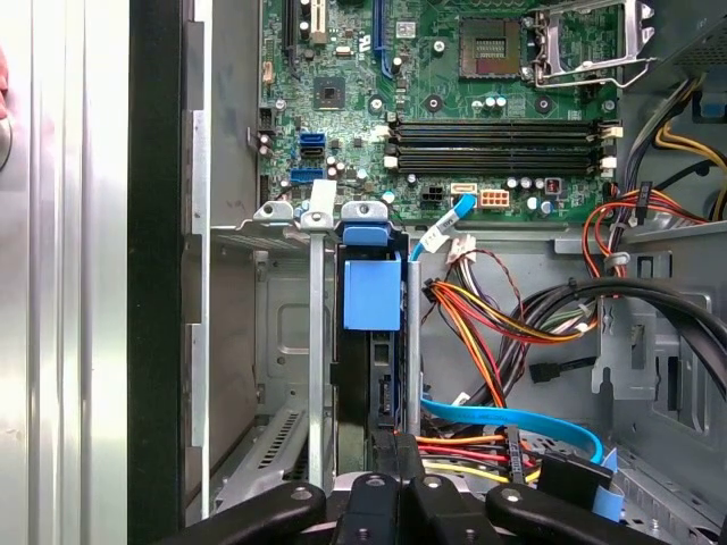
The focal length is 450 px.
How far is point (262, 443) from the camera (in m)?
0.248
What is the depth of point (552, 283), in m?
0.317
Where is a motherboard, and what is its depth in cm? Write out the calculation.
Position in the image: (407, 101)
Opposite edges: (260, 111), (616, 111)
Size in the image = 616 - 260 = 356 px
Physical size: about 24.2 cm
Depth = focal length * physical size / size in the image = 450 * 24.2 / 356 = 30.6 cm
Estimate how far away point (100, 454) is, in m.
0.336
